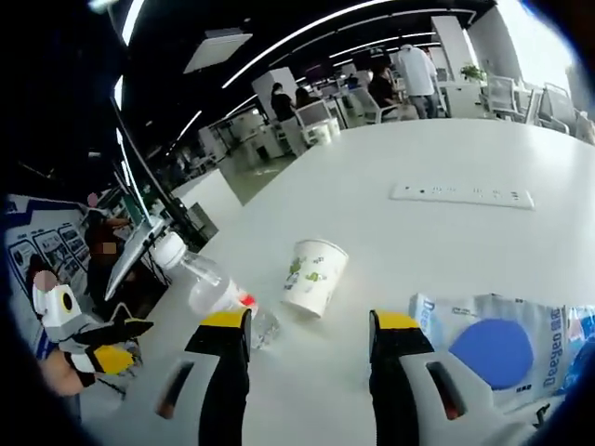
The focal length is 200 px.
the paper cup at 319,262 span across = 6 cm
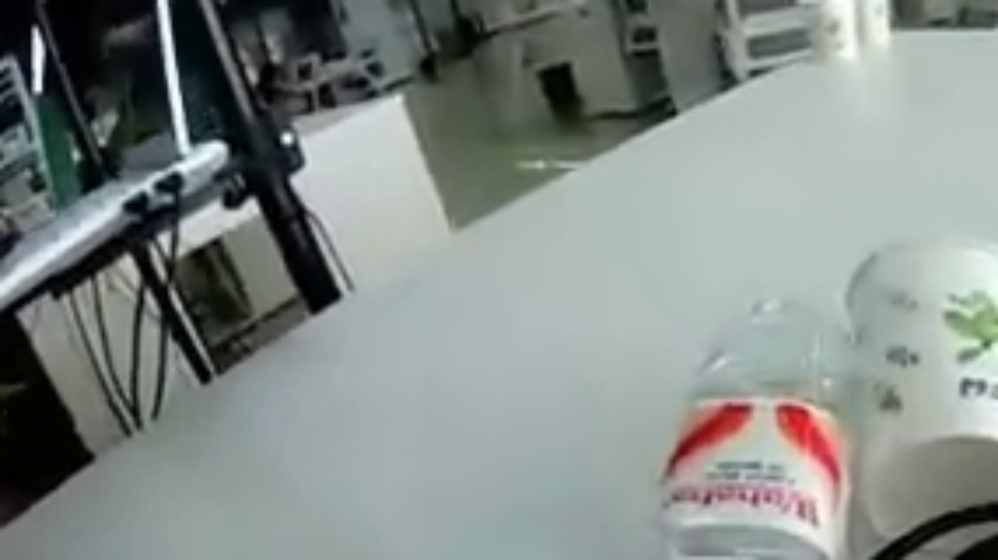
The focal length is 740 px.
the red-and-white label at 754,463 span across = 4 cm
